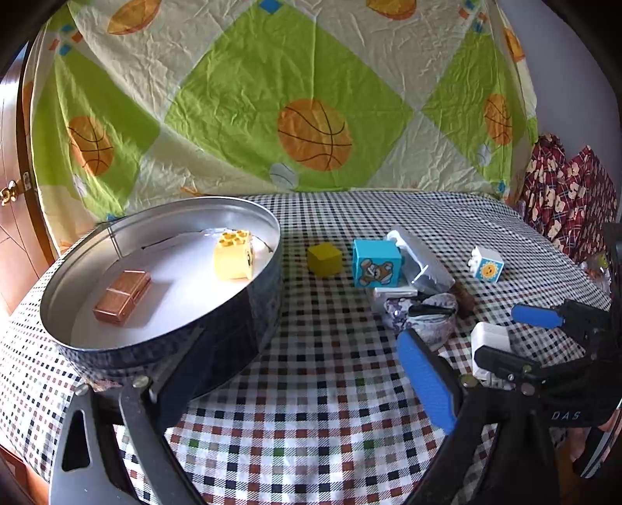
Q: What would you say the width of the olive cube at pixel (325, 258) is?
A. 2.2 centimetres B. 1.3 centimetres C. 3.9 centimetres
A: C
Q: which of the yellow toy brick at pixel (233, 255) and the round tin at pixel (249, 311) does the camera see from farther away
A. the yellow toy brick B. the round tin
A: A
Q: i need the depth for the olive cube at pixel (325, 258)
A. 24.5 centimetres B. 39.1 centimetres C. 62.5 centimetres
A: A
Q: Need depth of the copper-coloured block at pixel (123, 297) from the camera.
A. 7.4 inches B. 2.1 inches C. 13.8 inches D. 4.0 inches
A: A
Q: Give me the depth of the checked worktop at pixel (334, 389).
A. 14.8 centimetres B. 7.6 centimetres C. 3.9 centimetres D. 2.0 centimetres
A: A
